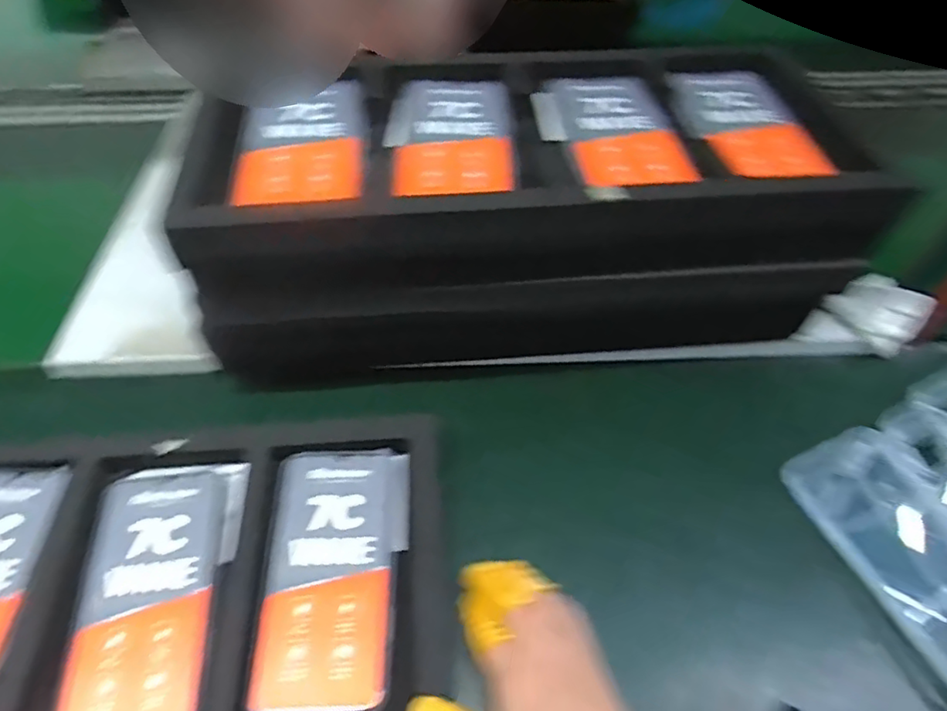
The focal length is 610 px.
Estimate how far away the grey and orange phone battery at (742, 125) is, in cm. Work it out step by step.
Edge pixels: (667, 76), (837, 175)
Physical size ≈ 15.0 cm
Apparent size = √((837 - 667)² + (175 - 76)²) = 197 px
Depth = focal length × physical size / apparent size = 610 × 15.0 / 197 = 46.4 cm
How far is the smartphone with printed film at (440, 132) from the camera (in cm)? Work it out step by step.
Edge pixels: (383, 142), (513, 143)
Physical size ≈ 9.5 cm
Apparent size = √((513 - 383)² + (143 - 142)²) = 130 px
Depth = focal length × physical size / apparent size = 610 × 9.5 / 130 = 44.6 cm
